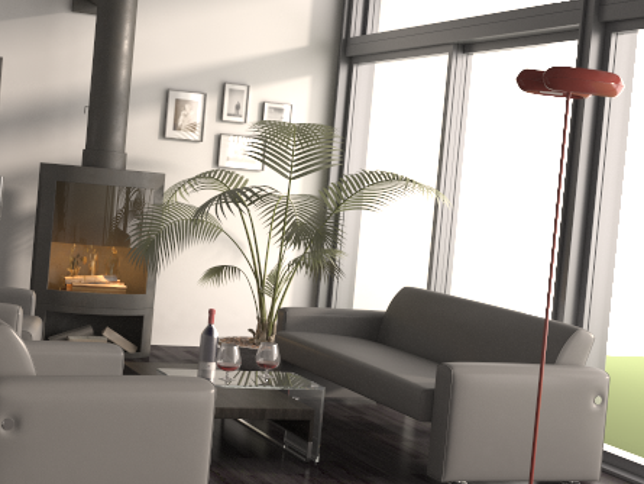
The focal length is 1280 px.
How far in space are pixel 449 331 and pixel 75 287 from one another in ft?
9.02

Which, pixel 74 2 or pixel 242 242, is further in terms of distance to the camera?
pixel 242 242

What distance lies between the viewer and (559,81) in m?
4.85

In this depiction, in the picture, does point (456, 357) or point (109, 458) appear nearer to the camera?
point (109, 458)

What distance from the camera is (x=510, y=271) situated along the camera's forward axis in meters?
10.3

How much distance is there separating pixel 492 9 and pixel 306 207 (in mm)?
2199

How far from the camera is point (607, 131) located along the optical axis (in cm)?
663

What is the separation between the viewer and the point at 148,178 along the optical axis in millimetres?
8420

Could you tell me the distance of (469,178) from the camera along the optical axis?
10133mm

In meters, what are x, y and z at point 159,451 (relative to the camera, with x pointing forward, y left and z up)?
(4.42, 0.56, -0.72)

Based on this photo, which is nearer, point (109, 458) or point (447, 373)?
point (109, 458)

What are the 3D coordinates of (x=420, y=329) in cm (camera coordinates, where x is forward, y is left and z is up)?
(710, -54, -48)

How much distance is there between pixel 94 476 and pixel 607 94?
2.38 metres

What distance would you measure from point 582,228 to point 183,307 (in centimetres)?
357

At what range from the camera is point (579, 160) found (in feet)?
21.8

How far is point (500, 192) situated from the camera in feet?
33.6

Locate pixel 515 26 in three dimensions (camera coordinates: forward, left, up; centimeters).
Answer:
(734, -111, 123)

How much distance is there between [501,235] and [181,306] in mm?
2696

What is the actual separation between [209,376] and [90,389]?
1.59m

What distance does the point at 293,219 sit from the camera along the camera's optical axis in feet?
31.4

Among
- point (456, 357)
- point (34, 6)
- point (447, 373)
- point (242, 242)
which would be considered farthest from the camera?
point (242, 242)

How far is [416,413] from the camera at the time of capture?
568 centimetres

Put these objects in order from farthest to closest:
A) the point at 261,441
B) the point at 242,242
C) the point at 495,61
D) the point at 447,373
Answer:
1. the point at 495,61
2. the point at 242,242
3. the point at 261,441
4. the point at 447,373
